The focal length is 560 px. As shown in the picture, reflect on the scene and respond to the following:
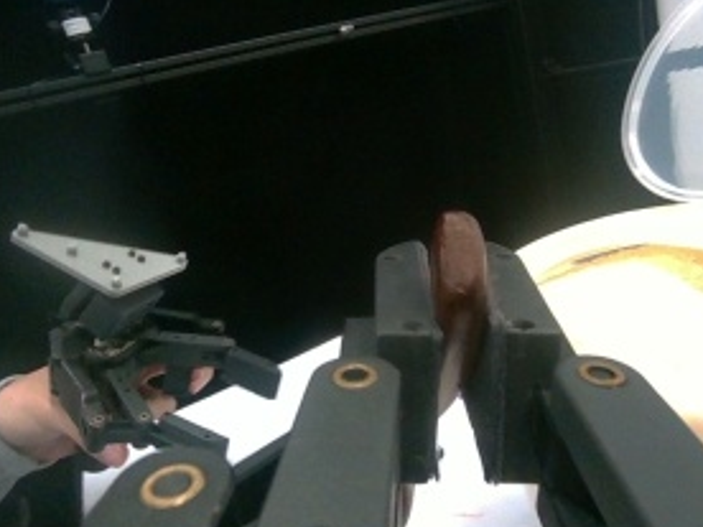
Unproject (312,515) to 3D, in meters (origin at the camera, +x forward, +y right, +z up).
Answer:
(0.050, -0.003, -0.023)

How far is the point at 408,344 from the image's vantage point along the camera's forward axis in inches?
3.05

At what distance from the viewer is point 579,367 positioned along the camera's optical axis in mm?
70

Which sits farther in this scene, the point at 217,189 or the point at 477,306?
the point at 217,189

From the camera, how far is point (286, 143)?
1.216 metres

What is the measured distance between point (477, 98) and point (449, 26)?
191 mm

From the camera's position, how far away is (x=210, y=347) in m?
0.369

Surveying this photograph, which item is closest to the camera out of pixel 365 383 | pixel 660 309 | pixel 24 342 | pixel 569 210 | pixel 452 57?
pixel 365 383

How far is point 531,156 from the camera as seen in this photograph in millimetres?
1505

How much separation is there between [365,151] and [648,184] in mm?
1035

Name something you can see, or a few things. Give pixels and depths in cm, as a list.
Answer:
- spoon (457, 268): 8.7 cm

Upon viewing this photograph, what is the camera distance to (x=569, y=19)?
138.0cm

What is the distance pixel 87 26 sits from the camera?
1.011 meters

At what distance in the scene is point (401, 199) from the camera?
137.4 centimetres

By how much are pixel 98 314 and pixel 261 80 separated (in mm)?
927

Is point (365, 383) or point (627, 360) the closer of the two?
point (365, 383)

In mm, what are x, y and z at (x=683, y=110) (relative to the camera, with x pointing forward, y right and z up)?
(290, 184, 85)

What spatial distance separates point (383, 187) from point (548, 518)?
50.92 inches
